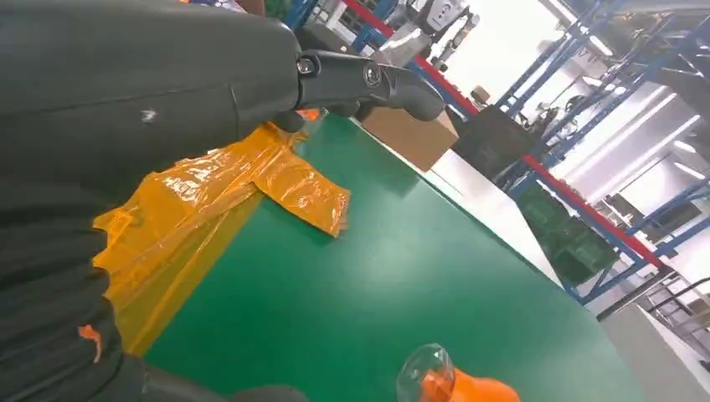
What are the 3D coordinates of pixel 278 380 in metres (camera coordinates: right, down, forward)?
(-0.059, 0.129, 0.258)

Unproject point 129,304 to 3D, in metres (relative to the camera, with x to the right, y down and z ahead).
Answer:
(-0.153, 0.067, 0.234)

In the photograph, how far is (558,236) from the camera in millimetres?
2467

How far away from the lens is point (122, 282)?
0.773 feet

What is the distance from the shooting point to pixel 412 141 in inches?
33.29

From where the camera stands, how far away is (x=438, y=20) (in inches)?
111.49

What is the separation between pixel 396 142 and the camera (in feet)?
2.781

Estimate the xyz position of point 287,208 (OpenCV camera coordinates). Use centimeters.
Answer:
(-8.4, 0.6, 41.7)

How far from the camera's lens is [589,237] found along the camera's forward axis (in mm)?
2443

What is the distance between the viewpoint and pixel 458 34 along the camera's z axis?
2.899 m

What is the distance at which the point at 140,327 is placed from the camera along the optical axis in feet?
0.747

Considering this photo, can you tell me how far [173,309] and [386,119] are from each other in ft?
2.176

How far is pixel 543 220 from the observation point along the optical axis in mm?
2494
